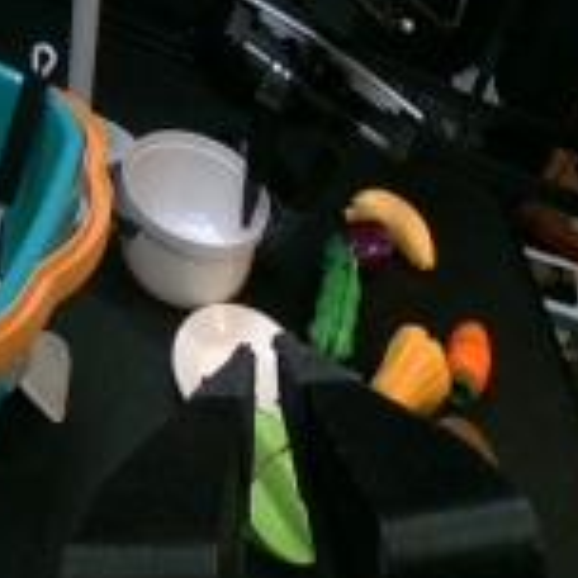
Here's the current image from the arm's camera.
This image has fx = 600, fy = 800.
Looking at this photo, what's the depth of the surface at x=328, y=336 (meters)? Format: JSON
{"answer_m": 0.467}

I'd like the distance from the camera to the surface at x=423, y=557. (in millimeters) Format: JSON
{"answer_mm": 73}

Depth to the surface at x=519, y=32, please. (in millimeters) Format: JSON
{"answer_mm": 991}

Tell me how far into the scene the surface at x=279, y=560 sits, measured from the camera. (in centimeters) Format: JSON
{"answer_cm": 34.6}

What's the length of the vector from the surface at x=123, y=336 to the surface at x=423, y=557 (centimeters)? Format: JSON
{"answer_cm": 37.4}

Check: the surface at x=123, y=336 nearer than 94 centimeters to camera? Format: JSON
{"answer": true}

